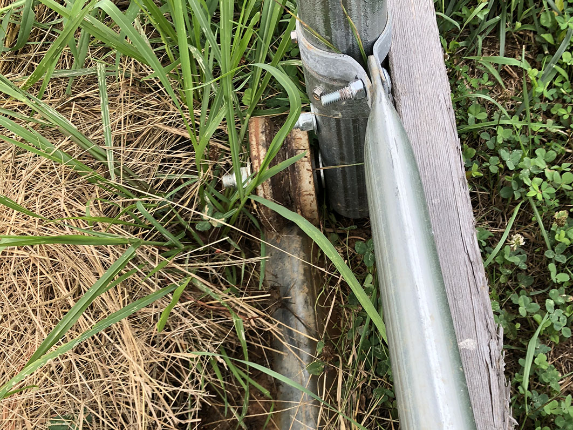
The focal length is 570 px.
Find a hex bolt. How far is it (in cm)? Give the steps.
Pixel: (346, 93)
Opposite edges: (321, 101), (363, 87)
Span in pixels = sqrt((363 - 321)^2 + (101 - 87)^2) = 44 px
Physical span ≈ 2.4 cm
Depth = focal length * physical span / span in pixels = 570 * 2.4 / 44 = 31.1 cm
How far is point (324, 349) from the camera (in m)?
0.466
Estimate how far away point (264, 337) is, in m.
0.474
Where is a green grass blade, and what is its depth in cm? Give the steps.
Pixel: (332, 257)
Opposite edges: (257, 196), (385, 341)
Span in pixels = sqrt((385 - 257)^2 + (341 - 196)^2) = 193 px
Physical span ≈ 12.6 cm
Depth = focal length * physical span / span in pixels = 570 * 12.6 / 193 = 37.2 cm
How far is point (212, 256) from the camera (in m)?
0.490
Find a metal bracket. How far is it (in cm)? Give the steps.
Pixel: (342, 60)
Opposite edges: (301, 58), (384, 59)
Span in pixels = sqrt((384 - 301)^2 + (59 - 58)^2) = 83 px
Physical span ≈ 4.7 cm
Depth = focal length * physical span / span in pixels = 570 * 4.7 / 83 = 32.3 cm
